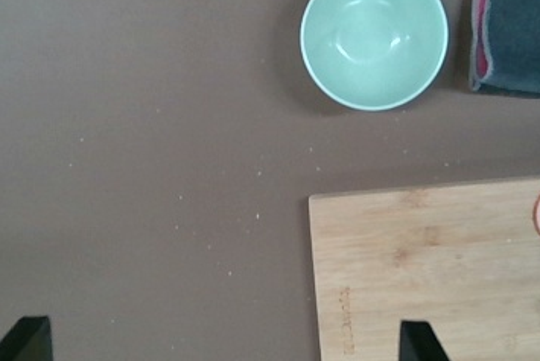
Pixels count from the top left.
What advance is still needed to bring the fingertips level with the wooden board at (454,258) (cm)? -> 36.8cm.
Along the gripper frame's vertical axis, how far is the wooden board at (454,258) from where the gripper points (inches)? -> 4.4in down.
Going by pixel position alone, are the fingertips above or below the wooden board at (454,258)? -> Below.
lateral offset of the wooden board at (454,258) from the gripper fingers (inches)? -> 7.3in to the right.
